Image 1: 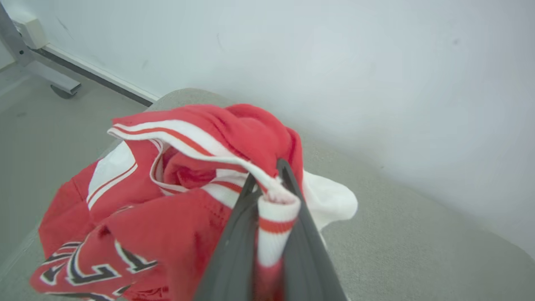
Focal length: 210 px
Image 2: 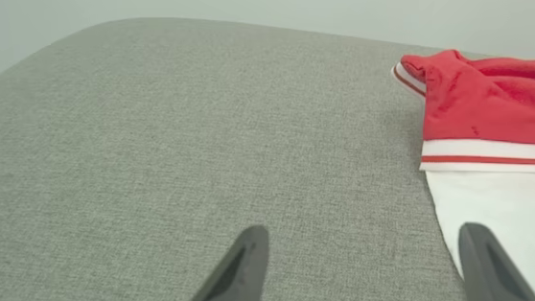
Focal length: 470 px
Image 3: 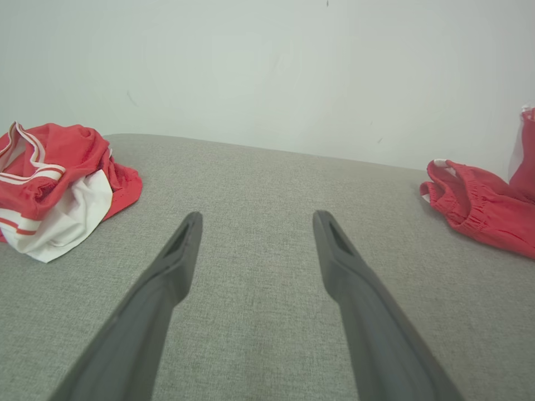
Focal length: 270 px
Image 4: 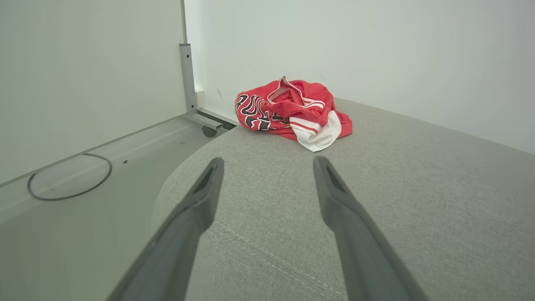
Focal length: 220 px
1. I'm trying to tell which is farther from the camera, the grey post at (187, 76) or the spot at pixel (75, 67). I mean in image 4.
grey post at (187, 76)
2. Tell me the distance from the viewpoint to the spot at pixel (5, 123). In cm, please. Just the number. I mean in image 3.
62.7
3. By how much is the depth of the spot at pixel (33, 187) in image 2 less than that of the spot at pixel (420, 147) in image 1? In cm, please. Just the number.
26.2
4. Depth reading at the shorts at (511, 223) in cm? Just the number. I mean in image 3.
27.9
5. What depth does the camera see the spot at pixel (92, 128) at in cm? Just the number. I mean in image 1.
60.3
